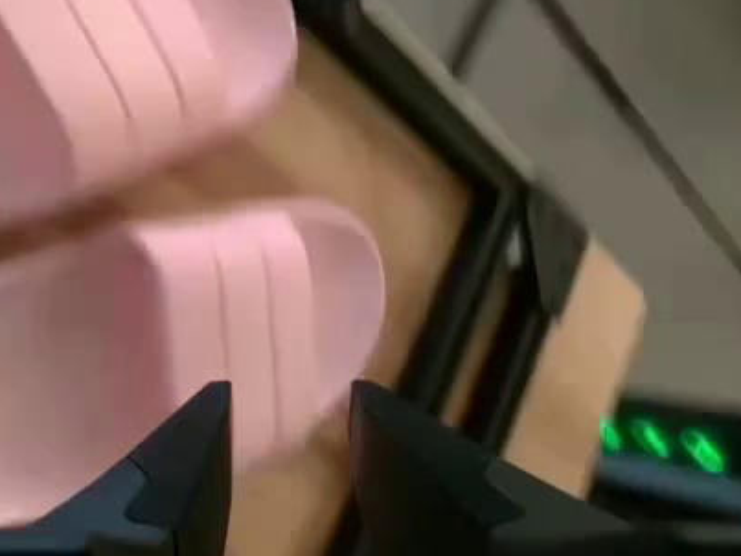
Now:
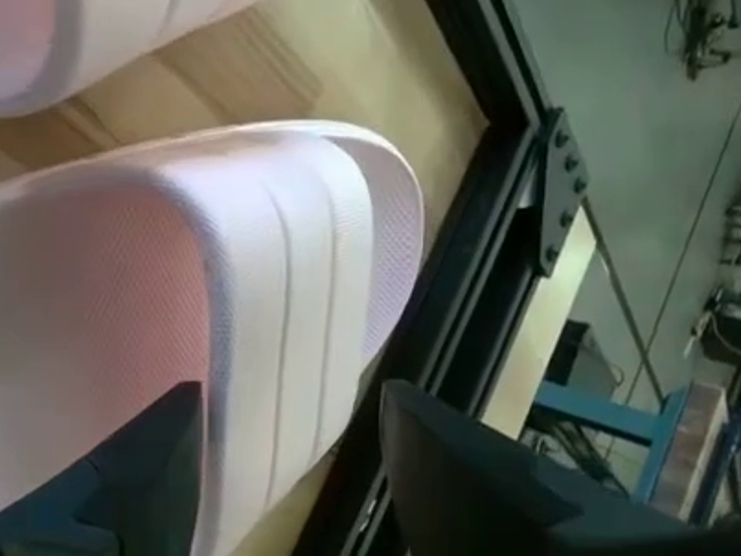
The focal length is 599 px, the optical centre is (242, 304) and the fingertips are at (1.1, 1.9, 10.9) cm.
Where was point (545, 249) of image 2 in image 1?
[546, 297]
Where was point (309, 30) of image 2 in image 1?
[285, 143]
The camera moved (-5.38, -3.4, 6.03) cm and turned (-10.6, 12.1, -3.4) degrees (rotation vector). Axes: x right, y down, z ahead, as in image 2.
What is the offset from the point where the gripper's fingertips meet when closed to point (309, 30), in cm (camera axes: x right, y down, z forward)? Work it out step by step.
In image 1: (285, 143)
Lens distortion: small
With the camera's turn undone = (285, 143) rotated by (10.6, -12.1, 3.4) degrees = (170, 14)
Shift in x = 170 - 309 = -139 px
Pixels from centre = 170 - 242 = -72 px
Depth = (focal length × move right - pixels from centre × move ahead) / shift = (599 × (-5.38) - (-72) × 6.03) / (-139) = (-3222.62 - (-434.16)) / (-139) = -2788.46 / (-139) = 20.1 cm
Right of the camera = (x - centre x) × depth / focal length = (309 - 242) × 20.1 / 599 = 2.2 cm
Down from the camera = (y - centre y) × depth / focal length = (30 - 304) × 20.1 / 599 = -9.2 cm
Offset = (right, down, depth) - fingertips = (2.2, -9.2, 20.1) - (1.1, 1.9, 10.9) = (1.1, -11.1, 9.2) cm
Between the fingers? no
